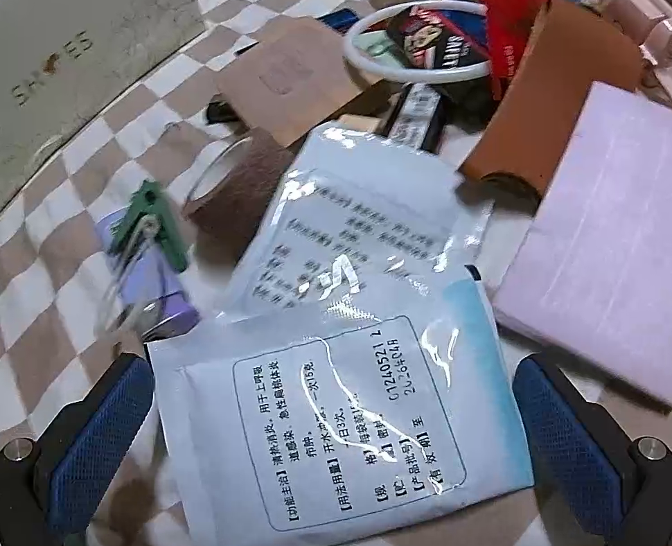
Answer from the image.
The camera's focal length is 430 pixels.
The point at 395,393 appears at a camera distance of 4in.
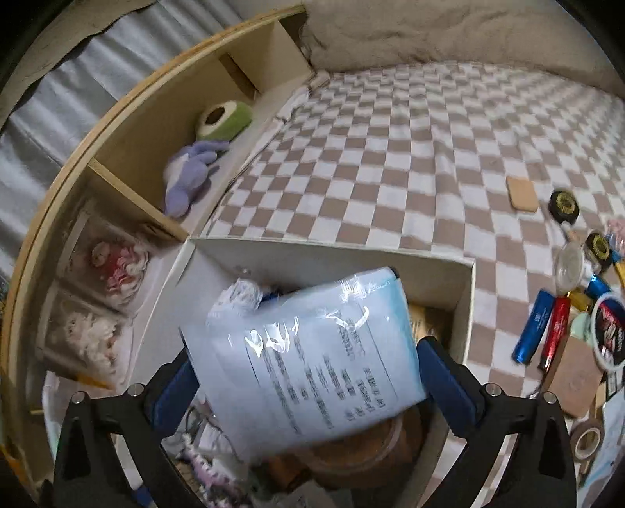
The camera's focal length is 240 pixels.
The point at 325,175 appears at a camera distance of 15in.
